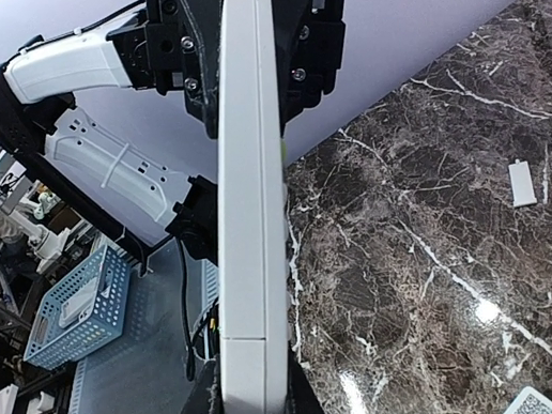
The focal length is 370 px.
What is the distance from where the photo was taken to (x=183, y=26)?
0.14 meters

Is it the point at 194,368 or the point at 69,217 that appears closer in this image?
the point at 194,368

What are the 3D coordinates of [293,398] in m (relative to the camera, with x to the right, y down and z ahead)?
(0.004, 0.043, 0.074)

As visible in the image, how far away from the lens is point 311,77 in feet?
0.58

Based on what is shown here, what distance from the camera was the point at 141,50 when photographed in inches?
10.08

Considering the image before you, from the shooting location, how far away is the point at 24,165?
0.59m

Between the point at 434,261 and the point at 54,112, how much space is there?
471 millimetres

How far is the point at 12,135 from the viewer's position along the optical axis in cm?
37.0

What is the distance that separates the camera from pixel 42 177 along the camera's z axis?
1.988ft

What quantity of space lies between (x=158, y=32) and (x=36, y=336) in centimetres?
81.7

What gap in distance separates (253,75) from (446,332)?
0.31 meters

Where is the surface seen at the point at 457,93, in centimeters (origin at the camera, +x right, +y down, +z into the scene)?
(27.9, -16.9, 49.6)

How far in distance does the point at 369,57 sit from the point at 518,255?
1.421ft

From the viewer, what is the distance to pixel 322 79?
0.601 feet

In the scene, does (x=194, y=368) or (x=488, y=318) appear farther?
(x=194, y=368)

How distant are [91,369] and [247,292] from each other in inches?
27.58

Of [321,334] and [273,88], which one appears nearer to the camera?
[273,88]

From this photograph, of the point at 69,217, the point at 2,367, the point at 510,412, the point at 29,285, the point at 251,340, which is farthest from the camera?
the point at 29,285

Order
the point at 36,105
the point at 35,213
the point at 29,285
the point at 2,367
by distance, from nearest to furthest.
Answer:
the point at 36,105 < the point at 35,213 < the point at 2,367 < the point at 29,285

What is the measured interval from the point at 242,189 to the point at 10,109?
404mm

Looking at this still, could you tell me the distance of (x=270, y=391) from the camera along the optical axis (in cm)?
7.4

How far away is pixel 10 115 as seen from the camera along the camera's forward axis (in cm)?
34.1

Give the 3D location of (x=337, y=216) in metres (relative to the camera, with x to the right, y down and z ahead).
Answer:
(0.084, 0.013, 0.499)
